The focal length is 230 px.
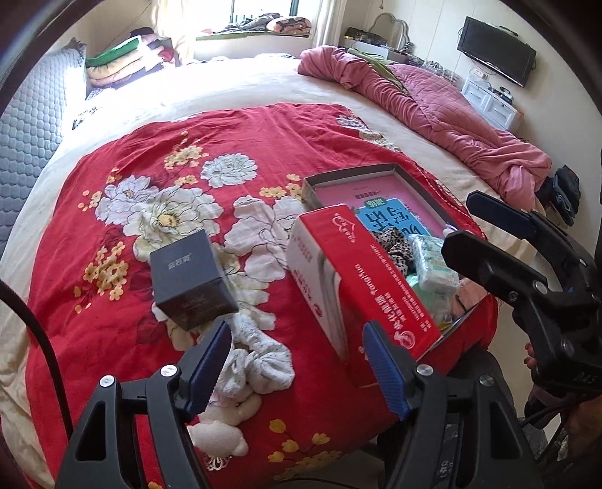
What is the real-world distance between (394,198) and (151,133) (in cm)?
58.3

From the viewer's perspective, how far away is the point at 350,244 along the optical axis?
21.7cm

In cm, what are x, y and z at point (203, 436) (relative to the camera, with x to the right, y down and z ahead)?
(-8.5, 15.4, 14.9)

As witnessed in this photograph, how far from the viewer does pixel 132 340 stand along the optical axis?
0.213 metres

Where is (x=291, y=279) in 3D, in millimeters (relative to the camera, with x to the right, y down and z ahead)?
(-9, 20, 281)

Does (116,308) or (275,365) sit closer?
(275,365)

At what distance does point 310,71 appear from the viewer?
84.4 cm

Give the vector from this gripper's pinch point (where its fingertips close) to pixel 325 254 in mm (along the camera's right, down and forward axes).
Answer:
(24, -42, 77)

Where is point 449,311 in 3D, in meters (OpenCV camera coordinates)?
(0.193, 0.062, 0.247)

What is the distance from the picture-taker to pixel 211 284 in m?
0.207

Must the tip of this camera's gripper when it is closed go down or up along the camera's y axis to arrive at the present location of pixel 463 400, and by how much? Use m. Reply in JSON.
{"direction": "down", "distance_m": 0.017}

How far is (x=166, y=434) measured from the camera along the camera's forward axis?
0.045 m

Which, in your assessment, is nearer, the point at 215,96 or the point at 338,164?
the point at 338,164

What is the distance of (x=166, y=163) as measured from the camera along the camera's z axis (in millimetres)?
389

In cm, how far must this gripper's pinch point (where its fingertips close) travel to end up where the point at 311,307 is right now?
12.7

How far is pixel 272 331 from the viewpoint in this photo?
0.825ft

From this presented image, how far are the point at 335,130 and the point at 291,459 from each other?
0.643m

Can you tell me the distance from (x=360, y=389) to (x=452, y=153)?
784mm

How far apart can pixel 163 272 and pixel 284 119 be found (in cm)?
50.4

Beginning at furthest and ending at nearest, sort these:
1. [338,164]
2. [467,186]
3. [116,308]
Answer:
[467,186], [338,164], [116,308]

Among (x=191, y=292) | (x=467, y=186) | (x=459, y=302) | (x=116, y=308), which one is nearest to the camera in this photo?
(x=191, y=292)

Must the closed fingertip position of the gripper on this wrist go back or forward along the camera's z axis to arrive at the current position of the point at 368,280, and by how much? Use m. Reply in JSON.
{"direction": "forward", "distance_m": 0.068}

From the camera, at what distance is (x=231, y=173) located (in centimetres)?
38.4

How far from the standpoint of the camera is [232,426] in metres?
0.168

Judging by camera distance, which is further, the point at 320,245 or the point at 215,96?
the point at 215,96

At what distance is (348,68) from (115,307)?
43.95 inches

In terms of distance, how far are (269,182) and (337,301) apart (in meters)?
0.258
